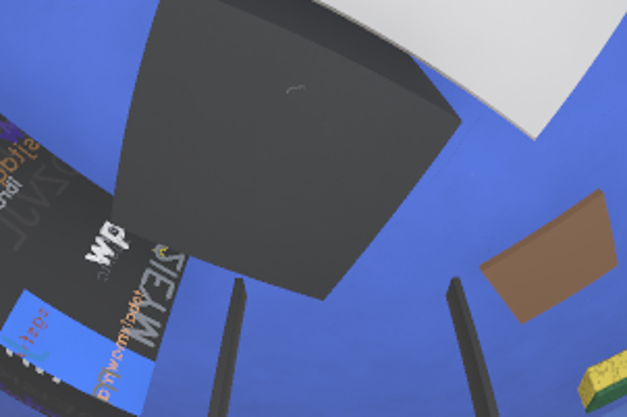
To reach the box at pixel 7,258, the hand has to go left.
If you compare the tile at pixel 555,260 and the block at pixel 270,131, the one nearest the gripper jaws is the block.
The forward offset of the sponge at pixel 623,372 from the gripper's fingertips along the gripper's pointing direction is 8 mm.
